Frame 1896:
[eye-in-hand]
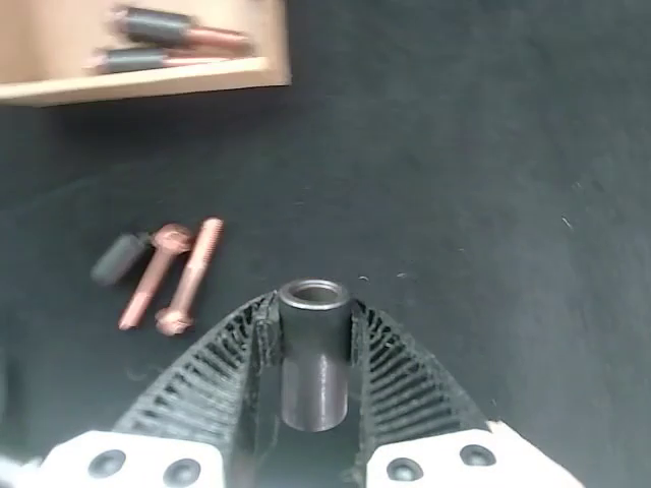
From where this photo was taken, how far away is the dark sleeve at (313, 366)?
around 4.9 inches
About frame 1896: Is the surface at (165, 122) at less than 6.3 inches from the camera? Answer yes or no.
no
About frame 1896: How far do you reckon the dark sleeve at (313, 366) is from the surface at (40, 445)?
around 12.3 inches
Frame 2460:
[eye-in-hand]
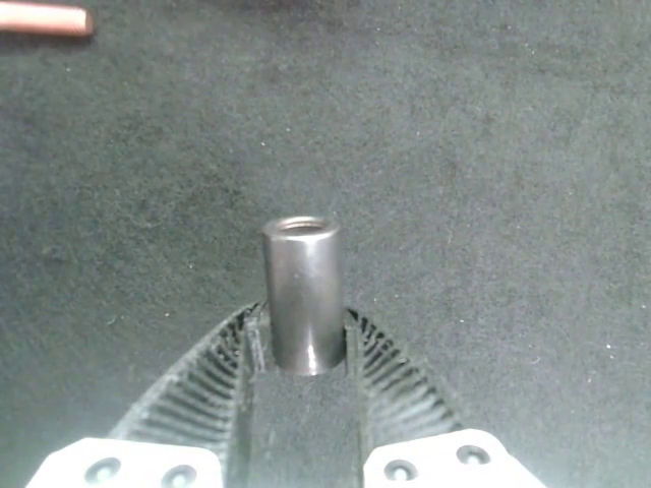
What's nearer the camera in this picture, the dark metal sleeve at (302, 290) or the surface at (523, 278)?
the dark metal sleeve at (302, 290)
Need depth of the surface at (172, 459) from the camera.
around 2.9 inches
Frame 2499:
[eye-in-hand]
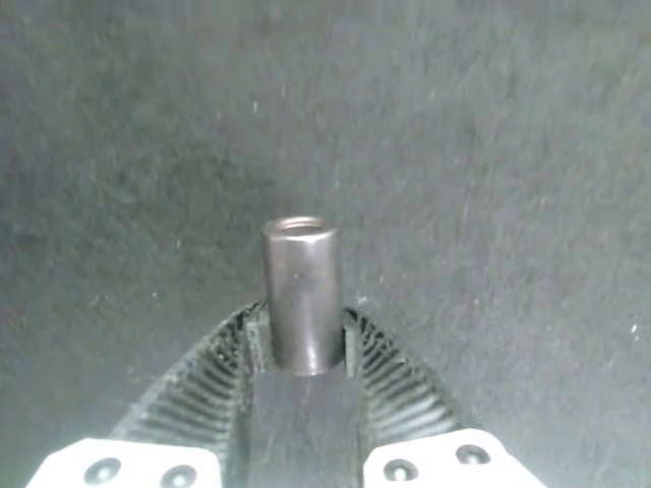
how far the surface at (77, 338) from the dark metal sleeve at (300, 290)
around 3.7 inches
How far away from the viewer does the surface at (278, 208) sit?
around 6.1 inches
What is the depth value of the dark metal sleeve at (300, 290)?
around 4.4 inches
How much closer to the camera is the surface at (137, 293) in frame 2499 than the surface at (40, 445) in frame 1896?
7.0 inches
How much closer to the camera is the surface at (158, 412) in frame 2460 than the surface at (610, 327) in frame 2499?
2.9 inches
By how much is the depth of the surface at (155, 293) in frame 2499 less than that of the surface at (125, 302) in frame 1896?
5.8 inches
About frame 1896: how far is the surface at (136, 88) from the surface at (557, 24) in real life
around 8.8 inches
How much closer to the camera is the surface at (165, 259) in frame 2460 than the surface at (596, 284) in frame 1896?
3.3 inches
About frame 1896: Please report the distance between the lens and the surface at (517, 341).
around 10.5 inches
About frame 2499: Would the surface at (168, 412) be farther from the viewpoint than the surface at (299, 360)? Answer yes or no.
no
